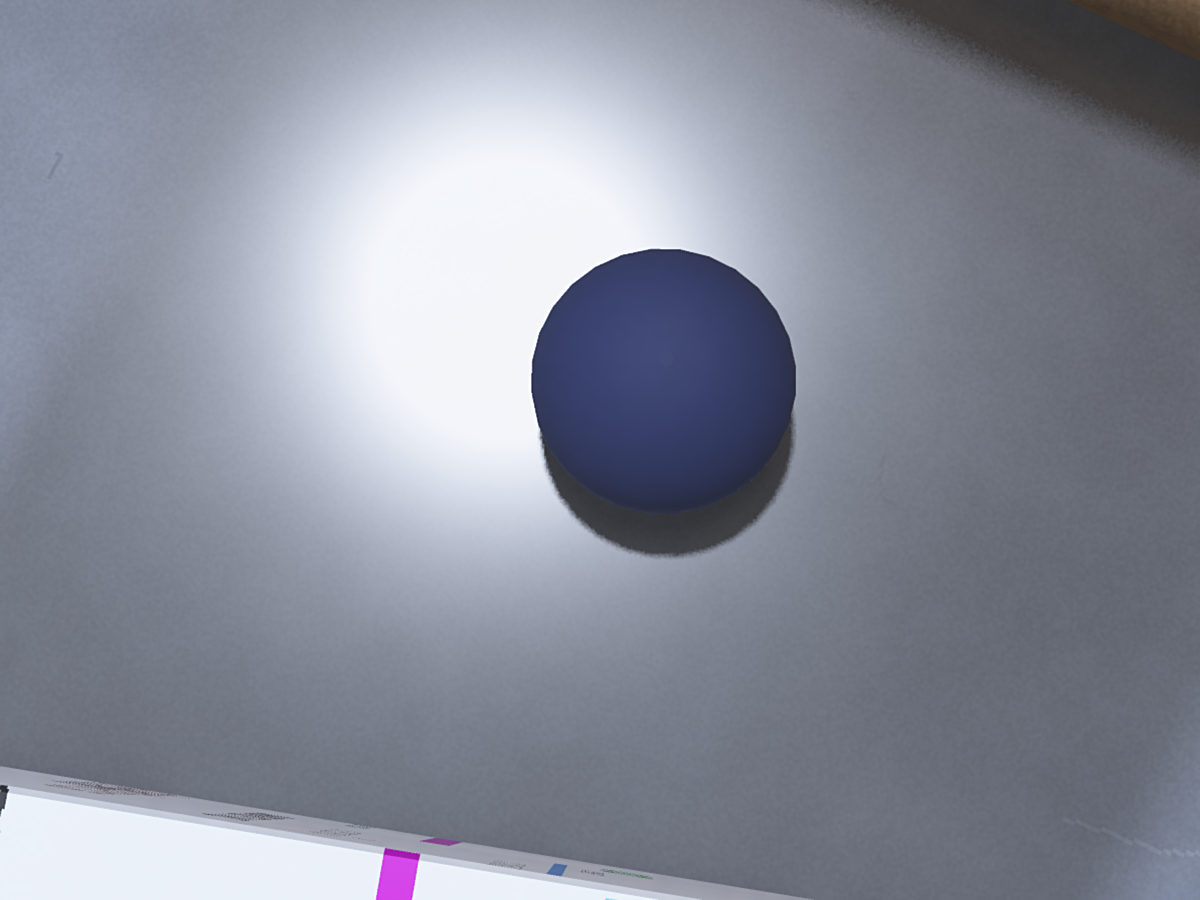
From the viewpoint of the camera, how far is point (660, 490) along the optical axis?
379 millimetres

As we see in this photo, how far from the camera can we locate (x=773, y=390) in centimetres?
37.8

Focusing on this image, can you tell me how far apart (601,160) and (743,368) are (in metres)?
0.06

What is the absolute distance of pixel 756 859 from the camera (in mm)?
400

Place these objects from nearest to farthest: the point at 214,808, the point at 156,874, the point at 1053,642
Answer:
the point at 156,874, the point at 214,808, the point at 1053,642

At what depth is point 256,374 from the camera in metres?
0.41

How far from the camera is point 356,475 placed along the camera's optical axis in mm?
408

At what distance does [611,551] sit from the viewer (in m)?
0.41

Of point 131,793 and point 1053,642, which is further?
point 1053,642

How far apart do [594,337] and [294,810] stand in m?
0.09

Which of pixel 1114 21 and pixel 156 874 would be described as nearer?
pixel 156 874

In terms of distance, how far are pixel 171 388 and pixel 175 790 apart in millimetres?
63

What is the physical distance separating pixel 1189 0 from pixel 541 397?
116mm

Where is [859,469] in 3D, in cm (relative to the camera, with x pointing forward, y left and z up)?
(40.8, -4.1, -0.3)

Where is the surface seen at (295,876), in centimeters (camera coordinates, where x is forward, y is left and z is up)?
(30.4, 3.6, -5.0)

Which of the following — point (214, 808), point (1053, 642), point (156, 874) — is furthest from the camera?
point (1053, 642)

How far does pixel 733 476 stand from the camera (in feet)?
1.25

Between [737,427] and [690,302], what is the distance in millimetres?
19

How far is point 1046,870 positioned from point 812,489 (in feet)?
0.23

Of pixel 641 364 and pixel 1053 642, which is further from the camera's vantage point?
pixel 1053 642

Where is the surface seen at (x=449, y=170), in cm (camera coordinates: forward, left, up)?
(41.5, 2.4, 4.5)

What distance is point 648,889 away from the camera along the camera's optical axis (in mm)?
311

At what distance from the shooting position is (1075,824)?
401 mm
